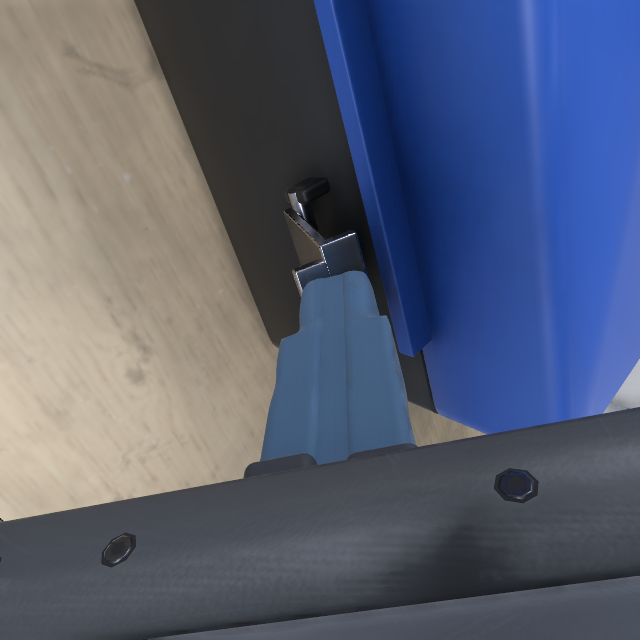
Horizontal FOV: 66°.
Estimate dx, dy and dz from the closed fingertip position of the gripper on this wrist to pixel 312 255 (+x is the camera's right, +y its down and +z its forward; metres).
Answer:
(-0.009, -0.016, 0.009)

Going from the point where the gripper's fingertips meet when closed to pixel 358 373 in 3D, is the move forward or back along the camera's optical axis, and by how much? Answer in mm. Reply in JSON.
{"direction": "back", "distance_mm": 50}

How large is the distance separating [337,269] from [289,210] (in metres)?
0.045

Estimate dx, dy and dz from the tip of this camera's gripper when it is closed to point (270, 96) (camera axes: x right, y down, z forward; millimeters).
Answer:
(-25, -77, 28)

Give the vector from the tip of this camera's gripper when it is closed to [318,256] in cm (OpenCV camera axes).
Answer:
(-0.7, -1.4, -0.1)

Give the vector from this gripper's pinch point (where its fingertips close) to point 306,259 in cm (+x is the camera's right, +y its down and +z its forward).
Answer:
(-1.2, -1.6, 2.5)

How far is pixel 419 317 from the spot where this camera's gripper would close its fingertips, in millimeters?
41

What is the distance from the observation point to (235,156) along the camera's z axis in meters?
0.218

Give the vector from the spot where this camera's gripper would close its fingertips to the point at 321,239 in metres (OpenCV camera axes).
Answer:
(-0.006, -0.019, -0.003)

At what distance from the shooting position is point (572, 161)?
130mm

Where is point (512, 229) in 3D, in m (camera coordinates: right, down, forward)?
(0.054, -0.025, 0.138)

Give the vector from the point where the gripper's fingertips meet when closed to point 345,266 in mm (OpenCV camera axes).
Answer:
(1, -11, -2)

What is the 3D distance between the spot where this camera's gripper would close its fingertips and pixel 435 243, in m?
0.038

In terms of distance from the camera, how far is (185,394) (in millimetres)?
273

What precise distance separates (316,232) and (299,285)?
1.9 cm

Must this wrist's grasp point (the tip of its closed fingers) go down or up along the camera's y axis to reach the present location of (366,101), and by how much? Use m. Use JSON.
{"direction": "up", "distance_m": 0.057}

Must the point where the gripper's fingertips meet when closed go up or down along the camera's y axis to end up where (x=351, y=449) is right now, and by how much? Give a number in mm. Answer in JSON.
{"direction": "down", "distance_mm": 27}

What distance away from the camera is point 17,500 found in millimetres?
226

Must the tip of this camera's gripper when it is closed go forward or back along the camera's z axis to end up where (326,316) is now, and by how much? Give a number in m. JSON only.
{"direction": "back", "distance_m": 0.025}
